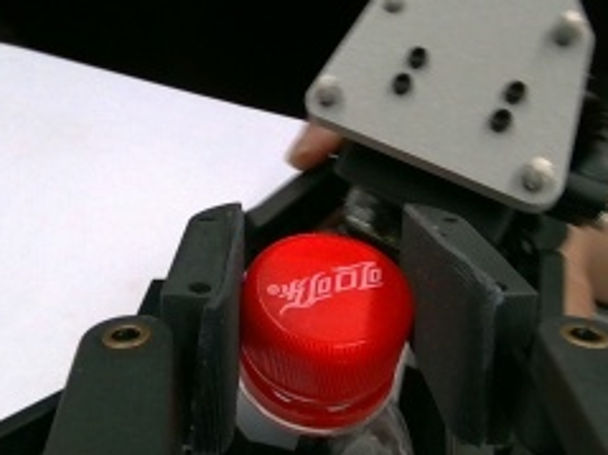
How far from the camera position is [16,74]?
21.25 inches

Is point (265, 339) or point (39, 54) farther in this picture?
point (39, 54)

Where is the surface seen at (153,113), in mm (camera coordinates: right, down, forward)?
(-143, -109, 525)

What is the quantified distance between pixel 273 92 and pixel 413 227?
92.1 cm

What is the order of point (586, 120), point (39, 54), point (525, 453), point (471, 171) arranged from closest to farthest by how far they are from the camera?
point (525, 453) → point (471, 171) → point (586, 120) → point (39, 54)

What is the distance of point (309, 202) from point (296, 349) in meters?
0.089

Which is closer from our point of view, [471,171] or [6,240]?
[471,171]

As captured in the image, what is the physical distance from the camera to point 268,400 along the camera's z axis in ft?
0.309

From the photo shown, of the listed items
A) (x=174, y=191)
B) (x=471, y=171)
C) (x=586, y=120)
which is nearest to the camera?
(x=471, y=171)

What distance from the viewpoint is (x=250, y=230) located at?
0.551 ft

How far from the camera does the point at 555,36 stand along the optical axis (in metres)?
0.115

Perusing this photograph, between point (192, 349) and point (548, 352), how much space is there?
0.048m

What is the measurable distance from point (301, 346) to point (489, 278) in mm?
31

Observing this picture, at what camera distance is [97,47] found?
1.099 m

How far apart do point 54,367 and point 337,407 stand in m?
0.274

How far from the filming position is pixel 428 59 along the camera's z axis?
0.118m

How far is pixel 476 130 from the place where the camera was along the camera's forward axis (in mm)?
112

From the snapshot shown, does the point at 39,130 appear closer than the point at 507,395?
No

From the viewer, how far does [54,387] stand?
1.001 ft

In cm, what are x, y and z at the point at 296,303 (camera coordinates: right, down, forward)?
(-0.1, 1.3, 9.3)

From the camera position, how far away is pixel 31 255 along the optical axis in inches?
14.72

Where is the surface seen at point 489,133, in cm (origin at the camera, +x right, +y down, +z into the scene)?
(3.7, -1.8, 11.1)

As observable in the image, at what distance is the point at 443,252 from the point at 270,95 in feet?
3.067
